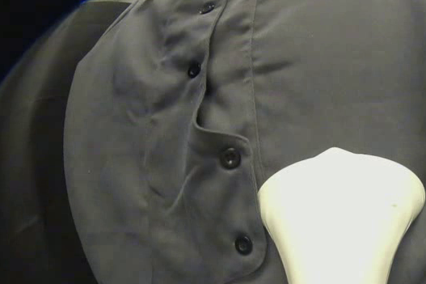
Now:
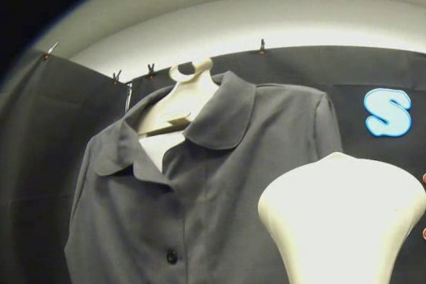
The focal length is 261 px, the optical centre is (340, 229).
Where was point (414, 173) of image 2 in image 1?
out of view
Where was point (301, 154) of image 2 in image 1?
out of view
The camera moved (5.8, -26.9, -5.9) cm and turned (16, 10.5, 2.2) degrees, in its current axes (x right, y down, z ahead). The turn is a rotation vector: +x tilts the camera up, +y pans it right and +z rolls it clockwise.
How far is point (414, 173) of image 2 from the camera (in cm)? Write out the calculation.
Match in image 1: out of view, so can't triangulate
Estimated depth ≈ 97.7 cm
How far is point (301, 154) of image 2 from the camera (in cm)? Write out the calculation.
Match in image 1: out of view, so can't triangulate
Estimated depth ≈ 29.0 cm
